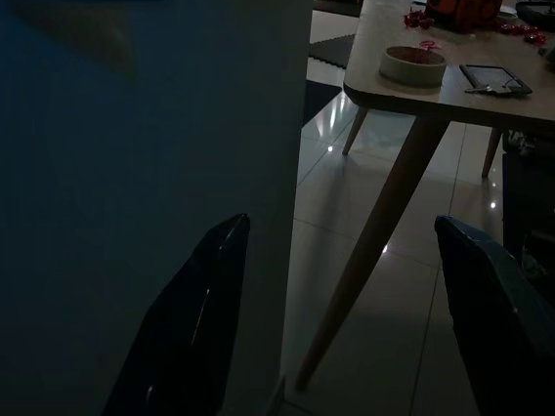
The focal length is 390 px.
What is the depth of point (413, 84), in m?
0.500
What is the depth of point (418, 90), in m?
0.490
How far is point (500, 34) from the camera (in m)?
0.797
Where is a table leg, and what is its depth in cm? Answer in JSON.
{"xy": [426, 133], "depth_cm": 52.9}
